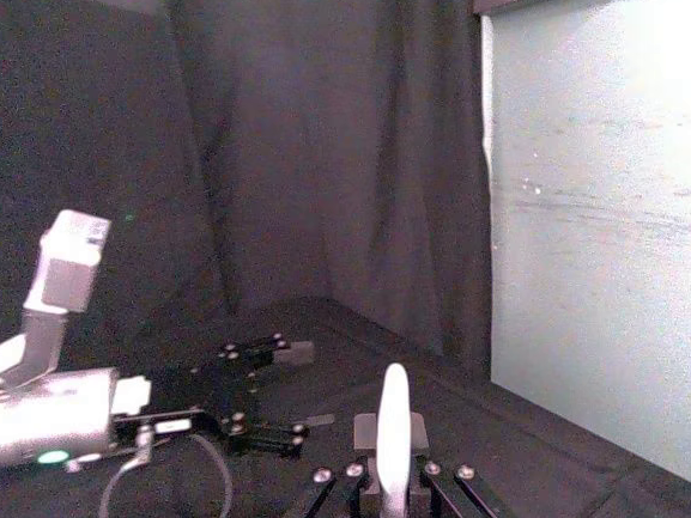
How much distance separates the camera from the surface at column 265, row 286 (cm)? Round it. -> approx. 87 centimetres
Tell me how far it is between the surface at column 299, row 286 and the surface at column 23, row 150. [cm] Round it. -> approx. 48 centimetres
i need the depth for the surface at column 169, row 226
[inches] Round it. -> approx. 30 inches
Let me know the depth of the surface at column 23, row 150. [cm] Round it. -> approx. 66 centimetres
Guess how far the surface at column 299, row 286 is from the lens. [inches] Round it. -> approx. 35 inches
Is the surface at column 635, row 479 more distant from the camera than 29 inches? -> no
